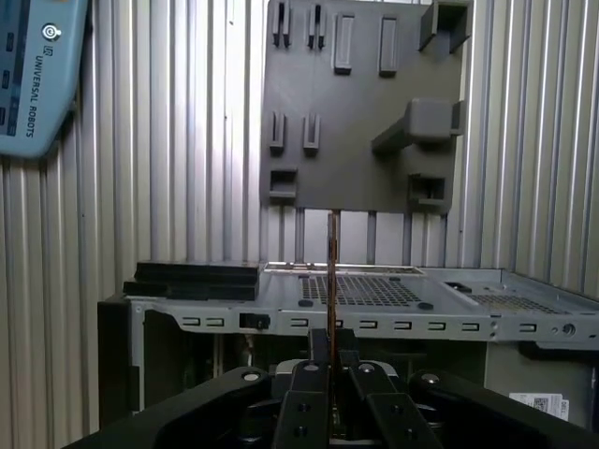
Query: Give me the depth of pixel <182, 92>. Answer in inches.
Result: 15.4 in
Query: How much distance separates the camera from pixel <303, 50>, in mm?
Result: 380 mm
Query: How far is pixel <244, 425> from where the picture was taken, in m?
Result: 0.106 m
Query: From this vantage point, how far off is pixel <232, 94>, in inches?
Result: 15.4 in
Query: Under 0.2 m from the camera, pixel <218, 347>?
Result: no
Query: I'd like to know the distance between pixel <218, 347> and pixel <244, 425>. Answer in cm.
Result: 29.9 cm
